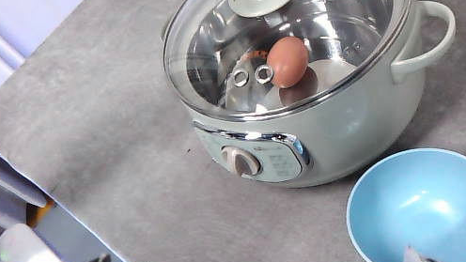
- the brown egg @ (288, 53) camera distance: 0.434 m.
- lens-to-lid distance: 0.478 m.
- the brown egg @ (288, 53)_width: 0.042 m.
